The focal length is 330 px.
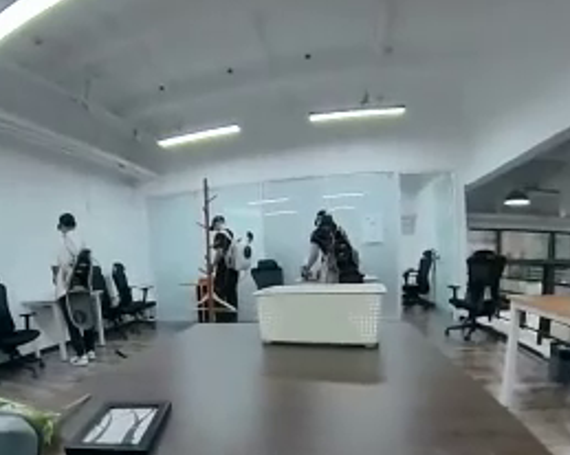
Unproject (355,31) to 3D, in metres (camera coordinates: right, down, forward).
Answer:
(0.883, -2.386, 4.066)

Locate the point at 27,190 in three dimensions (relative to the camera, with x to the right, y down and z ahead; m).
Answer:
(-3.152, -0.667, 3.551)

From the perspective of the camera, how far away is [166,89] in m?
4.865

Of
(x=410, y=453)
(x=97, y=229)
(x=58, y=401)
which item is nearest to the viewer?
(x=410, y=453)

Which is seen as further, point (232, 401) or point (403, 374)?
point (403, 374)

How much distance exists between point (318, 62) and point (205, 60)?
1.487 meters

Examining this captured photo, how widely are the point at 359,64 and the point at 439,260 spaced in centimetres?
323.4

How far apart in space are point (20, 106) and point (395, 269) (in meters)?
5.537

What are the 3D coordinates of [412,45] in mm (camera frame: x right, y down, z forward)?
(1640, -2372, 4262)

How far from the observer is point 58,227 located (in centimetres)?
363.0

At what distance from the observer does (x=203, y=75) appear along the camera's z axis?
4.709 m

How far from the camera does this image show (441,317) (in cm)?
518.6

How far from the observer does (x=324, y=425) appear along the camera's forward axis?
15.85 inches

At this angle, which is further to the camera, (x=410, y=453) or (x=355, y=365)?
(x=355, y=365)

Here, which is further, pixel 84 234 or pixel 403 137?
pixel 403 137

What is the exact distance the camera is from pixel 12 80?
3.225 m

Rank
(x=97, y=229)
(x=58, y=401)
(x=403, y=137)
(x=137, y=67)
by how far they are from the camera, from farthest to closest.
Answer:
1. (x=403, y=137)
2. (x=97, y=229)
3. (x=137, y=67)
4. (x=58, y=401)

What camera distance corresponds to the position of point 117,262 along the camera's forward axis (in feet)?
16.340

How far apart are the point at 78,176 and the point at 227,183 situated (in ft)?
7.764

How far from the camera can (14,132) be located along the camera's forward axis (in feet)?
10.776

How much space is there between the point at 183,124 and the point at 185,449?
5.941m

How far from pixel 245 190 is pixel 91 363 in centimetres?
363.2

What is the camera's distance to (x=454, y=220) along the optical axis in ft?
16.762
